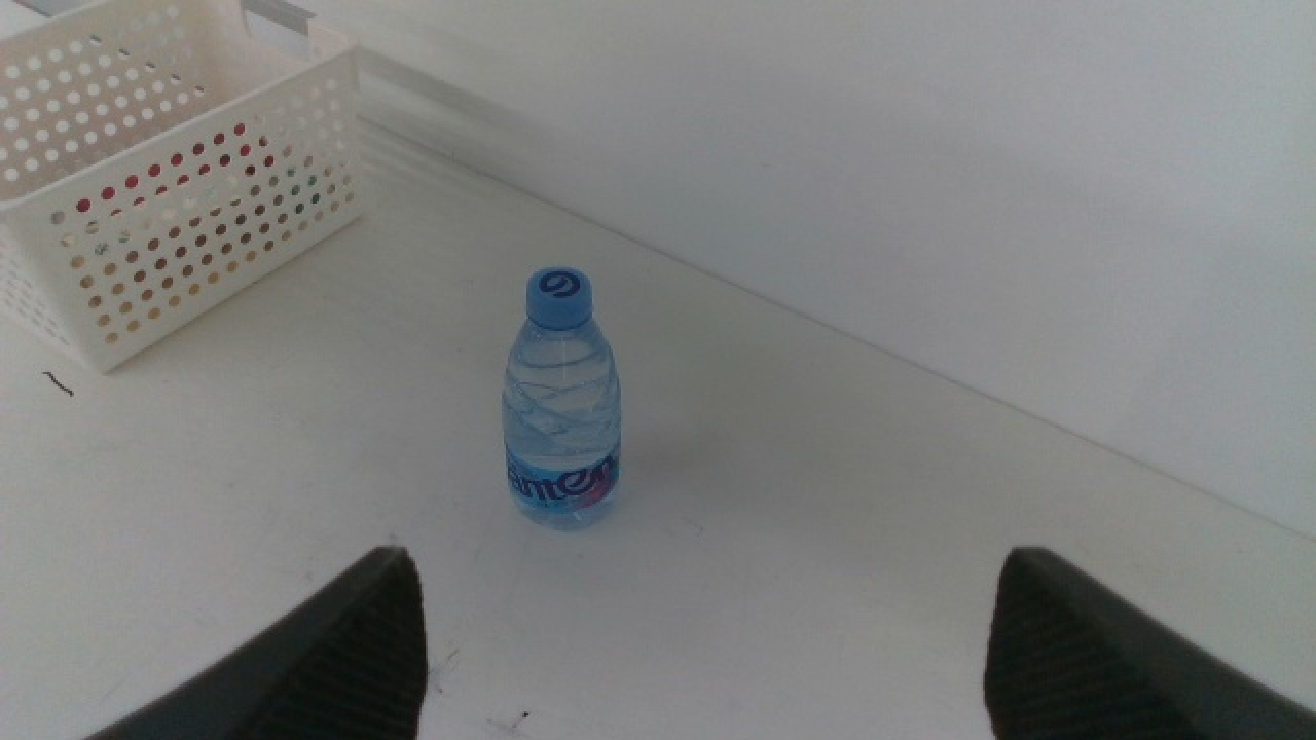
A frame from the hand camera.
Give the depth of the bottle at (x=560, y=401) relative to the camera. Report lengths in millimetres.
470
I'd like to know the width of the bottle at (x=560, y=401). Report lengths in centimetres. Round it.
6
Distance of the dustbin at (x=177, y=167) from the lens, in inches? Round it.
22
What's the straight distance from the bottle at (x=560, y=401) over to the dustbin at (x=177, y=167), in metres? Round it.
0.29
